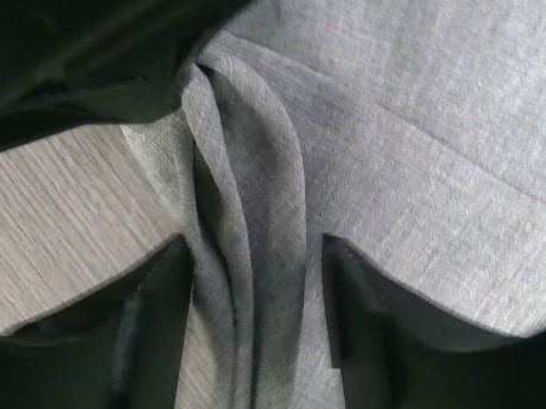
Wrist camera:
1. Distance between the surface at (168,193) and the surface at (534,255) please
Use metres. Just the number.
0.133
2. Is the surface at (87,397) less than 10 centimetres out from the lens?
yes
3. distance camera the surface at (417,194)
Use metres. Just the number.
0.170
